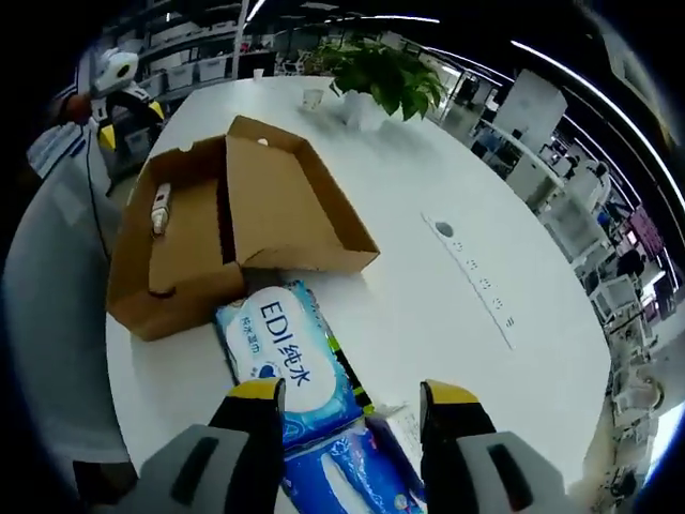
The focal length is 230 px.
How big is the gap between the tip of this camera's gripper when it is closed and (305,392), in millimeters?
59

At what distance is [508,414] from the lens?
0.228 metres

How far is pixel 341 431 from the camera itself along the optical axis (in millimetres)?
156

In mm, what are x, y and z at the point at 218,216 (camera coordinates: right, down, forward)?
(-206, -92, 296)

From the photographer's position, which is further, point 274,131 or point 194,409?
point 274,131

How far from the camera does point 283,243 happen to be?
22.2cm

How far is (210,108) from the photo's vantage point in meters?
0.560

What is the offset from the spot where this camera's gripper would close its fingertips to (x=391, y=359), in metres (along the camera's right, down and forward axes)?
(0.034, 0.041, 0.120)

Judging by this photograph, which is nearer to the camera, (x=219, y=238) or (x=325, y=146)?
(x=219, y=238)

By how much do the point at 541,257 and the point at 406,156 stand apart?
1.584ft

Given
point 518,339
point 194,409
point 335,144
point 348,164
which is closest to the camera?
point 194,409

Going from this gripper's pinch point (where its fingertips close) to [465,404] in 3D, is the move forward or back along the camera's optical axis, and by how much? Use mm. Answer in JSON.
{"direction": "back", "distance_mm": 49}

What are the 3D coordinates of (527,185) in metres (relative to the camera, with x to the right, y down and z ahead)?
(2.208, -1.149, 2.055)

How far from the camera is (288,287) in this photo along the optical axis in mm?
208

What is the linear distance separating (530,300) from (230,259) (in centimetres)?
54.8

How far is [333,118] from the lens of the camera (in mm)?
609

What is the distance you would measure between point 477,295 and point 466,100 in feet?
18.847

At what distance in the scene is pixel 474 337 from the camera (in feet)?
0.946

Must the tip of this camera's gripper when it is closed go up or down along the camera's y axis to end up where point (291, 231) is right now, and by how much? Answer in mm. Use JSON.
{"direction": "up", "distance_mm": 106}

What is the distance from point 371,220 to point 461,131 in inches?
188.85

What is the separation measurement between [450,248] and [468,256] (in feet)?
0.137

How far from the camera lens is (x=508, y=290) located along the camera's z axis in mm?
363

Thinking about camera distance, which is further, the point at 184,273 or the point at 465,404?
the point at 184,273

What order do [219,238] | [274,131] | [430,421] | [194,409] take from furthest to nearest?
[274,131] → [219,238] → [194,409] → [430,421]

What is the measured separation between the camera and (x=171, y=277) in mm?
227

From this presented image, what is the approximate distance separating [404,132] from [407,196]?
43.8 cm

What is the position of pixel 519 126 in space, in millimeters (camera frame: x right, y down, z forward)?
(3403, -3052, 2873)
